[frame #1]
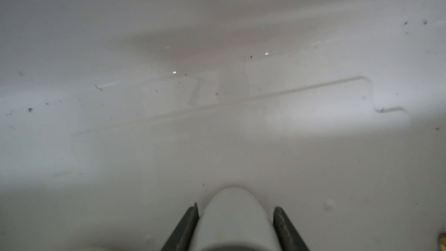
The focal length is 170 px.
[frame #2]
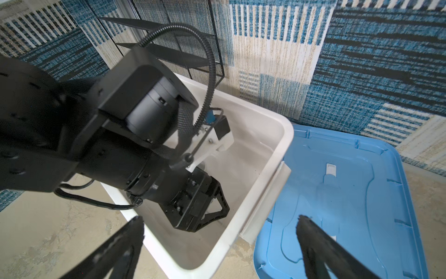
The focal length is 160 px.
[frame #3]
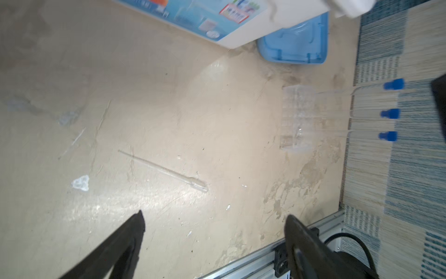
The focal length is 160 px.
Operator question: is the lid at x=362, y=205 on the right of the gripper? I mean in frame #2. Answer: Yep
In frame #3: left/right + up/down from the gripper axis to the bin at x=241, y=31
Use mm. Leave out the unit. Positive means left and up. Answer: (-38, +108)
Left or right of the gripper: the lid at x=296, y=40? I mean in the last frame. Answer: right
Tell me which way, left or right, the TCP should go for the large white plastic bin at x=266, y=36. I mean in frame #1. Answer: right
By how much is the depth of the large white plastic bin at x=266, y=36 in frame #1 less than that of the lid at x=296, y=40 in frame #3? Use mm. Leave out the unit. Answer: 267
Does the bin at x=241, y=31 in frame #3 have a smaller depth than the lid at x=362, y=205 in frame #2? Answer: Yep
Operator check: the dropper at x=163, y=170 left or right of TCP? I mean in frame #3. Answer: left
